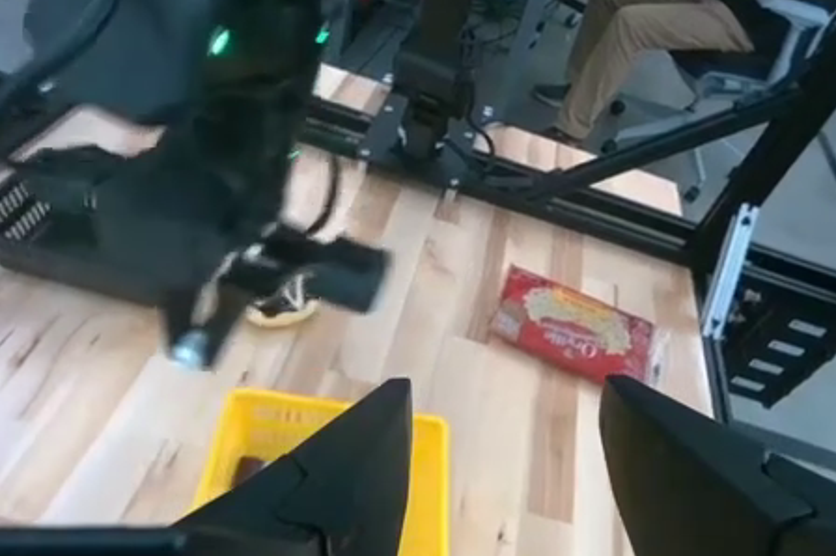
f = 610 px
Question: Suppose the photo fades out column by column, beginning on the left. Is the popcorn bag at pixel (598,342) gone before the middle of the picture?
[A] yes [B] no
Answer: [B]

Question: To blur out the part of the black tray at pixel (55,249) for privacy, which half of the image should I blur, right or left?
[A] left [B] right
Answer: [A]

